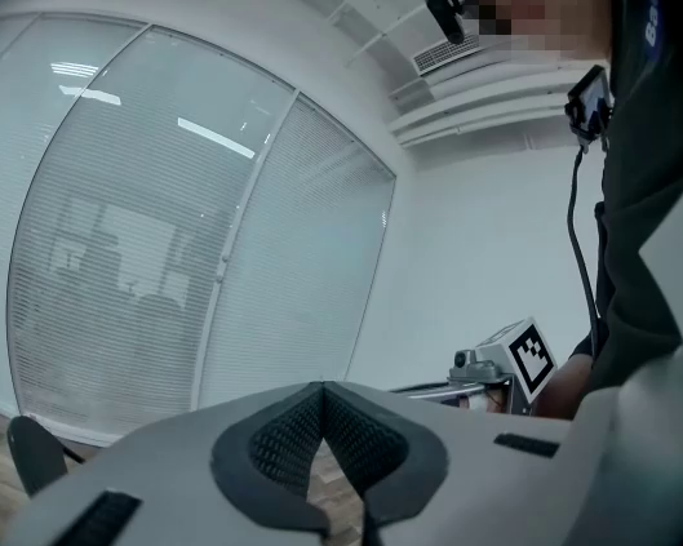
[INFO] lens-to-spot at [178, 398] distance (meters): 0.73
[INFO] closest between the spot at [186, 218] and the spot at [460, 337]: spot at [186, 218]
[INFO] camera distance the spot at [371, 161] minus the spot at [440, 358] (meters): 0.22
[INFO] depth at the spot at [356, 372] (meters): 1.52
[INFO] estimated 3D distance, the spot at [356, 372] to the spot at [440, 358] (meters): 0.68
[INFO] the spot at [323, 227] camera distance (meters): 1.26
